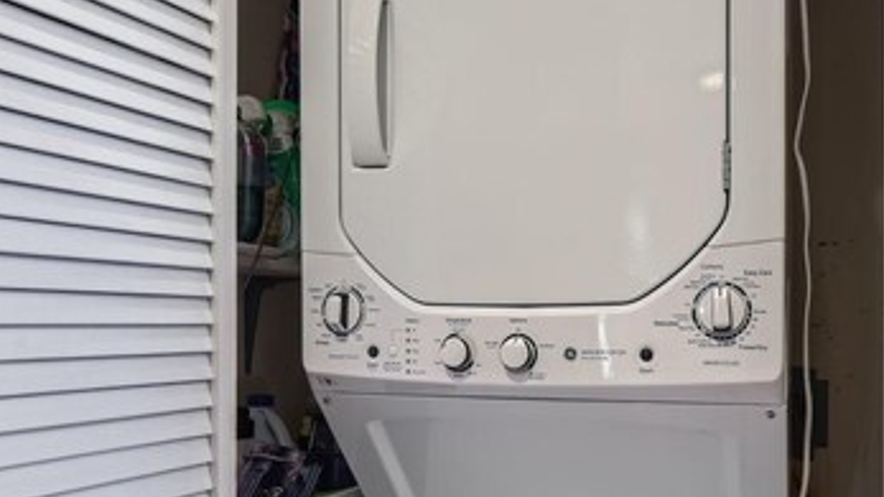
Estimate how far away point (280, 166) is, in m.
1.84
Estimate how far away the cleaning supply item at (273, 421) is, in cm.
194.7
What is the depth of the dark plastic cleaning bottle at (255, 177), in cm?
176.6
